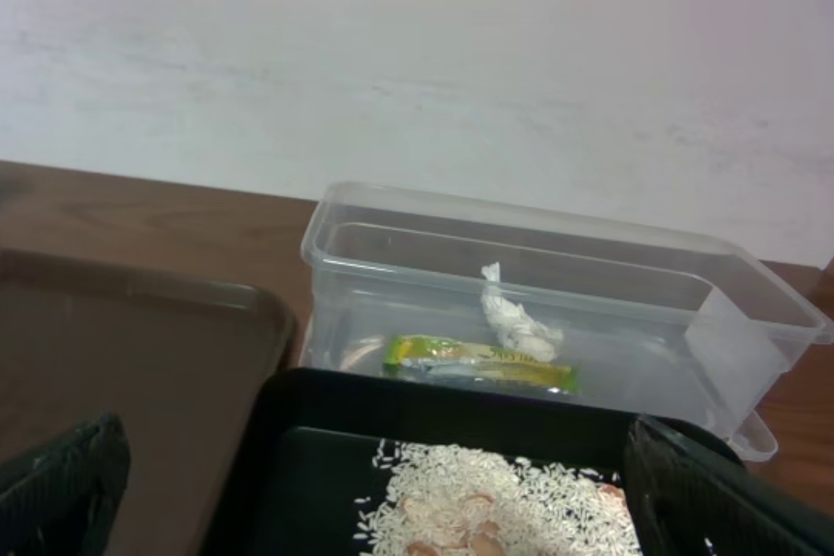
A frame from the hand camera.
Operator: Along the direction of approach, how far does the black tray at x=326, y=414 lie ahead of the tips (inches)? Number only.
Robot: 6.8
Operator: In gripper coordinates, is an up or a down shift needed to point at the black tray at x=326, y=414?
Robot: down
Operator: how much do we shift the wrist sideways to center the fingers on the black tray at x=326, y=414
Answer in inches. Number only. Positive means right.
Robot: -1.0
